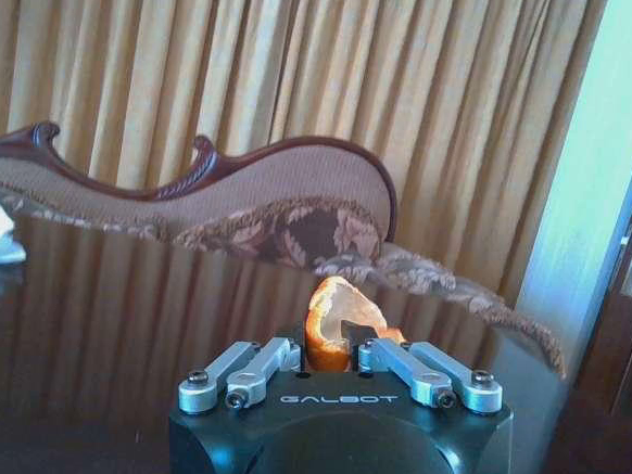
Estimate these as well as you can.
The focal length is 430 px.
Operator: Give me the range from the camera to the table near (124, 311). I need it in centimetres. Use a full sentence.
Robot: The range from the camera to the table near (124, 311) is 27.2 centimetres.
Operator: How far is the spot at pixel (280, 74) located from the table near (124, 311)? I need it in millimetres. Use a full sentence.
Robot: The distance separating the spot at pixel (280, 74) and the table near (124, 311) is roughly 1997 millimetres.
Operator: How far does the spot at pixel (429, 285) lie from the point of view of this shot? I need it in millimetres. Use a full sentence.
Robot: The spot at pixel (429, 285) appears at a camera distance of 1078 millimetres.
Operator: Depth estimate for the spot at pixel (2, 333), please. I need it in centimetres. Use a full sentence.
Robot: In this image, the depth of the spot at pixel (2, 333) is roughly 21.4 centimetres.
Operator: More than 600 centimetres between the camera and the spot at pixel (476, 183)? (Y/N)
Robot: N.
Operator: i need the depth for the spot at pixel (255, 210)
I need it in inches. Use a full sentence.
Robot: Along the camera's viewing axis, the spot at pixel (255, 210) is 55.2 inches out.
